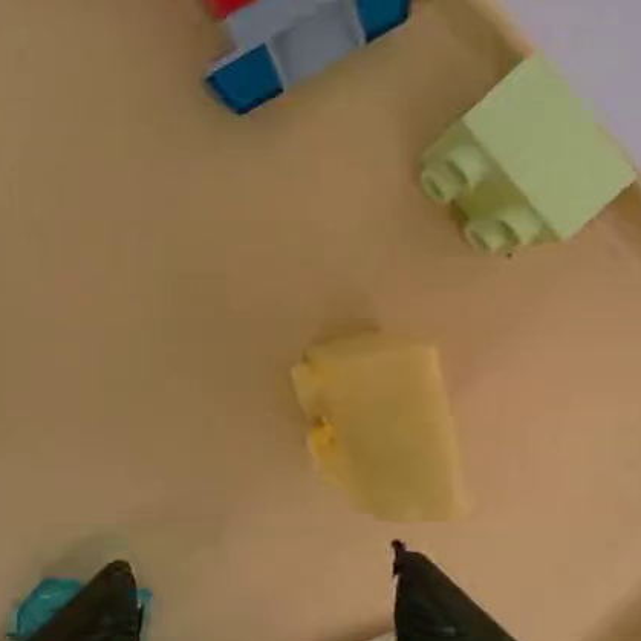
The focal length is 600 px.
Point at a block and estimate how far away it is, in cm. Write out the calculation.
Pixel: (528, 164)
Edges: (466, 223), (588, 112)
Size in pixels = sqrt((588 - 466)^2 + (223 - 112)^2) = 165 px
Actual size: about 3.5 cm
Distance from the camera = focal length * actual size / size in pixels = 600 * 3.5 / 165 = 12.7 cm
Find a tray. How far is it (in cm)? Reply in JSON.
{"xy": [123, 253], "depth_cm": 14.9}
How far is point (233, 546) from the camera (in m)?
0.157
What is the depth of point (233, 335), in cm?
15.1
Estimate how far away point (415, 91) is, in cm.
14.4
